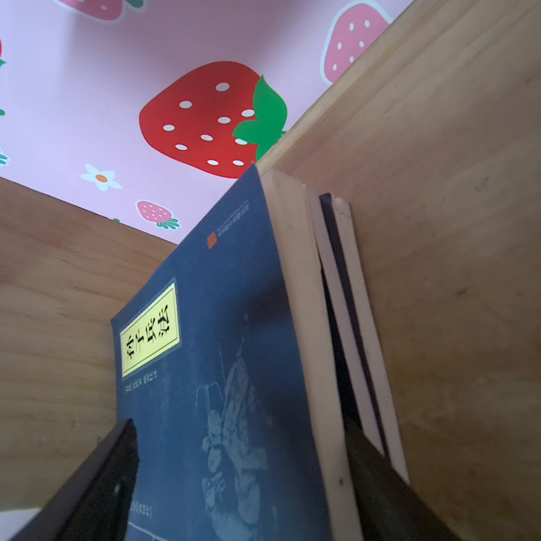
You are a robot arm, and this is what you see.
L/R offset to the yellow label (centimetres; positive means left):
+4.8
sideways move to the shelved navy book (centimetres; use signs: + is left):
+1.0
depth of the yellow label (centimetres):
17.1
depth at the shelved navy book (centimetres):
11.5
